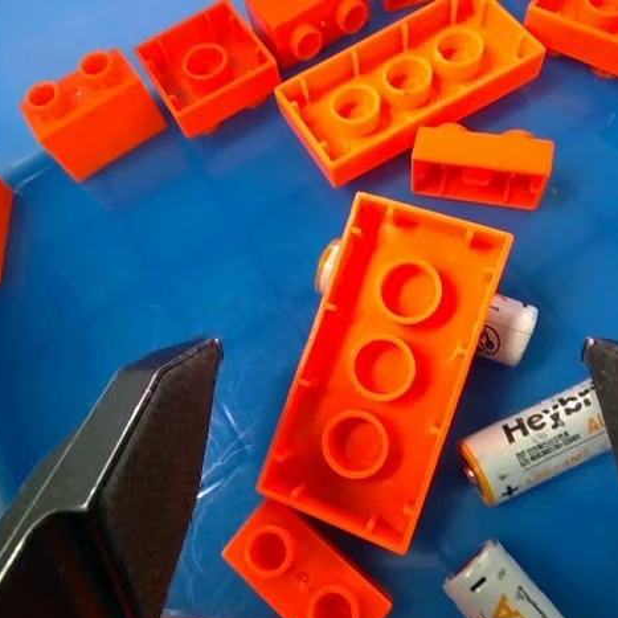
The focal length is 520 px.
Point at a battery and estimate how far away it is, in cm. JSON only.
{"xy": [492, 592], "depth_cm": 10.0}
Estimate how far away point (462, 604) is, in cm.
10.3
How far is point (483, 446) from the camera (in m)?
0.11
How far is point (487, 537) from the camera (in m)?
0.11
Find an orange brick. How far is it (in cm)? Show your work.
Location: (93, 115)
Edge pixels: (41, 143), (140, 82)
Size in pixels = √((140 - 41)² + (143 - 82)²) = 116 px
Real size ≈ 3.4 cm
Depth = focal length × real size / size in pixels = 520 × 3.4 / 116 = 15.2 cm
